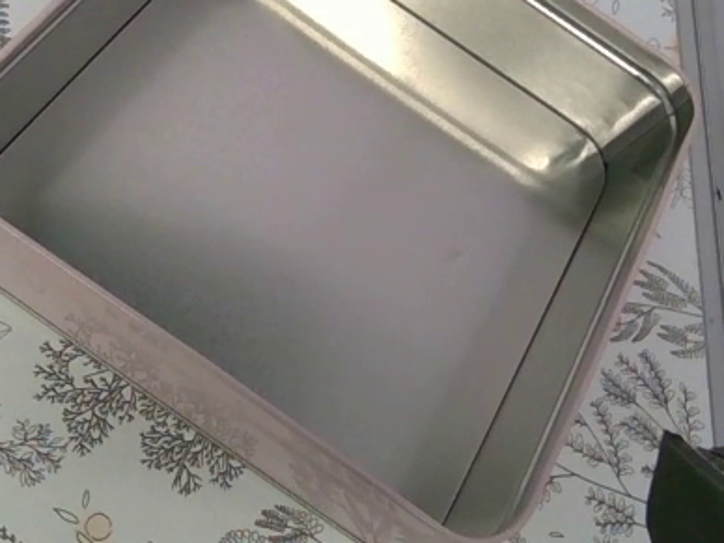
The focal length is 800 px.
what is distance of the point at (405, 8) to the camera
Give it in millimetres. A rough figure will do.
roughly 314 millimetres

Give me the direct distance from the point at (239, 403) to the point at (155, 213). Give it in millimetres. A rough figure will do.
roughly 86 millimetres

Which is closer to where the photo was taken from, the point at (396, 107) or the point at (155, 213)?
the point at (155, 213)

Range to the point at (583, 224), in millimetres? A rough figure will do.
roughly 317 millimetres

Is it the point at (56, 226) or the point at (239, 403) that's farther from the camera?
the point at (56, 226)

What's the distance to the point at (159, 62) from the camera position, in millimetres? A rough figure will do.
roughly 280 millimetres

